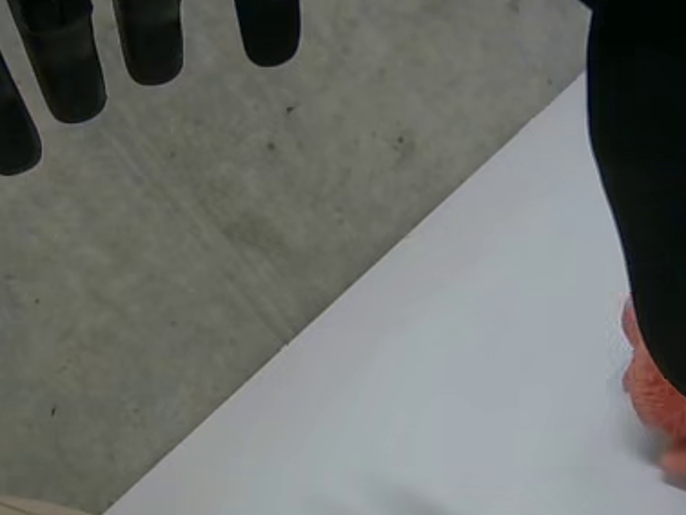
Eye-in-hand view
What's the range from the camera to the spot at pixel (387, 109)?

73.2 centimeters.

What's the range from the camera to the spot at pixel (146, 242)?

63.3 centimeters.

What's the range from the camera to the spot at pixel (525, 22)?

79.9 centimeters.

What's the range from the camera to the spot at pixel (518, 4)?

79.6 centimeters.

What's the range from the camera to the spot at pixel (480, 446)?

34.5 centimeters.

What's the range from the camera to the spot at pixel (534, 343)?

39.6 centimeters.

